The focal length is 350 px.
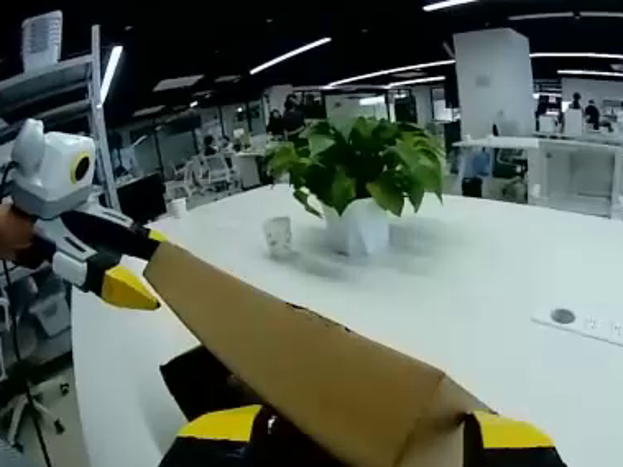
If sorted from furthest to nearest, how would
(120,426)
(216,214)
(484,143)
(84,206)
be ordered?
1. (484,143)
2. (216,214)
3. (120,426)
4. (84,206)

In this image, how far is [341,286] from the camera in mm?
624

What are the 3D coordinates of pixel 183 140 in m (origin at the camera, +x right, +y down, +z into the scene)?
(-2.592, -1.848, 6.447)

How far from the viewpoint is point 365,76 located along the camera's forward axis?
19.001 ft

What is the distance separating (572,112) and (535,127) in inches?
29.30

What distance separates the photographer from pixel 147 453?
0.301 m

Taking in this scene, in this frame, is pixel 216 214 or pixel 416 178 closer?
pixel 416 178

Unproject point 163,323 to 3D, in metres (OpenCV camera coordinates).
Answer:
(-0.280, 0.161, 0.592)

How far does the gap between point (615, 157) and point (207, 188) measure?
553.9 cm

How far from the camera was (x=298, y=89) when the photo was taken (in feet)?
20.528

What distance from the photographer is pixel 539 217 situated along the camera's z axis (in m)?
0.800

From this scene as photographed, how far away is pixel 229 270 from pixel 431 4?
436.3 cm

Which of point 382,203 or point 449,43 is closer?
point 382,203

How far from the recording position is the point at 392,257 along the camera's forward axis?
71.3cm

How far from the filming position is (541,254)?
0.598 m

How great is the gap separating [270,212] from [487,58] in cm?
518.7

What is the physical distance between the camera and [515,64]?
446.8 cm

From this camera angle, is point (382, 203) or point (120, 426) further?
point (382, 203)

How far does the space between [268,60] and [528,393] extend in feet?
20.822

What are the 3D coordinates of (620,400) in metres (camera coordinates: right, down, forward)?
(0.324, 0.179, 0.227)

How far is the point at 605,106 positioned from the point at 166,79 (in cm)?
790.8

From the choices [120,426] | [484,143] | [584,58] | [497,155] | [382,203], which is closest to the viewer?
[120,426]

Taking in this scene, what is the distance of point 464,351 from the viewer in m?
0.391
